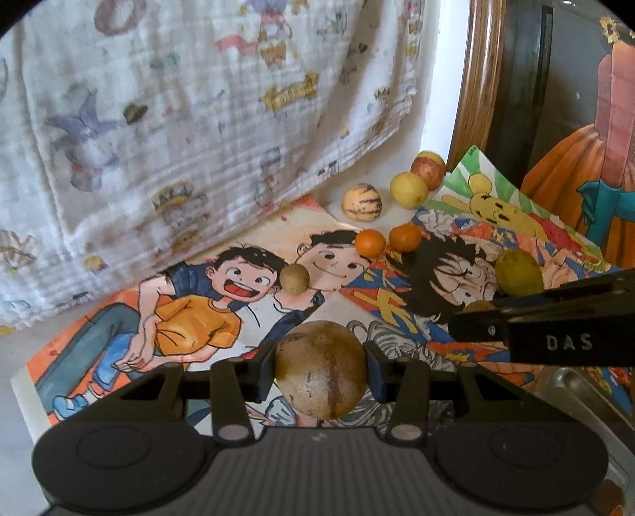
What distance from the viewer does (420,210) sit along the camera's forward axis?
430 millimetres

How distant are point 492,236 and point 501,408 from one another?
1.226ft

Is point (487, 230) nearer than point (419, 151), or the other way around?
point (487, 230)

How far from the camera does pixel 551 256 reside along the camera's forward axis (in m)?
0.318

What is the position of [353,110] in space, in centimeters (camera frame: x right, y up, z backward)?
(4.4, 21.3, -33.4)

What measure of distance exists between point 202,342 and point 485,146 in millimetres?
614

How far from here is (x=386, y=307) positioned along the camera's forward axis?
0.255 meters

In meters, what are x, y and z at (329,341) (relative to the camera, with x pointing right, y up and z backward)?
(0.004, -0.029, -0.128)

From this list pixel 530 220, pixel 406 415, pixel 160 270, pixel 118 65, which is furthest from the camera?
pixel 530 220

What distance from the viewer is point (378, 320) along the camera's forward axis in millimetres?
239

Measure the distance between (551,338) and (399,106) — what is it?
1.422ft

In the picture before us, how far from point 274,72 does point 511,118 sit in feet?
2.315

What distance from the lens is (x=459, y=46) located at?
1.355ft

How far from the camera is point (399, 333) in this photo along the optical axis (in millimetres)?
232

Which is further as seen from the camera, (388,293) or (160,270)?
(388,293)

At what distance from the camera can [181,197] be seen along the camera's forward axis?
0.208m

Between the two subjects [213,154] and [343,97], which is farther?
[343,97]

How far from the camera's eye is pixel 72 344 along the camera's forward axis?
178mm

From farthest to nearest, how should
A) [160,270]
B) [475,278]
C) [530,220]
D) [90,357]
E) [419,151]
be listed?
[419,151], [530,220], [475,278], [160,270], [90,357]

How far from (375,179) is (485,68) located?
343mm

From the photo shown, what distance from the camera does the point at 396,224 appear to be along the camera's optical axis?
393 mm

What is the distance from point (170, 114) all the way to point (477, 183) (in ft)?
1.815

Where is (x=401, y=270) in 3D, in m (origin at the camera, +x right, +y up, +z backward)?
(0.088, 0.006, -0.309)
